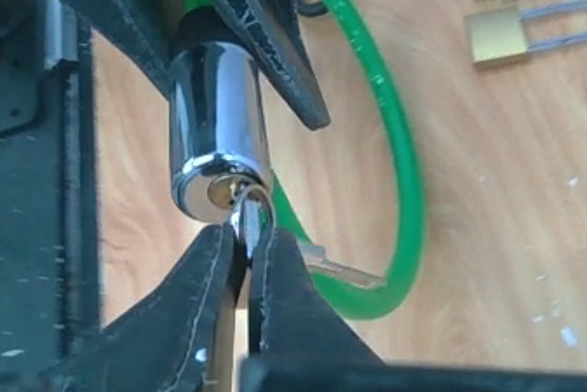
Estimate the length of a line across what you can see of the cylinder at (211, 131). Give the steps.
Real span ≈ 2.0 cm
Edge pixels: (172, 132), (264, 130)
Span in the image = √((264 - 172)² + (132 - 130)²) = 92 px
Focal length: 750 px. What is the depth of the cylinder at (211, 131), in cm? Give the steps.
Depth = focal length × real span / span in the image = 750 × 2.0 / 92 = 16.3 cm
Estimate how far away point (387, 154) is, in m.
0.371
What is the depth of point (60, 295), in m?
0.396
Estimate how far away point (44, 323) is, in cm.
39.0
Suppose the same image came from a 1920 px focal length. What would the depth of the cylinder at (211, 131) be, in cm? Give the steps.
Depth = focal length × real span / span in the image = 1920 × 2.0 / 92 = 41.7 cm
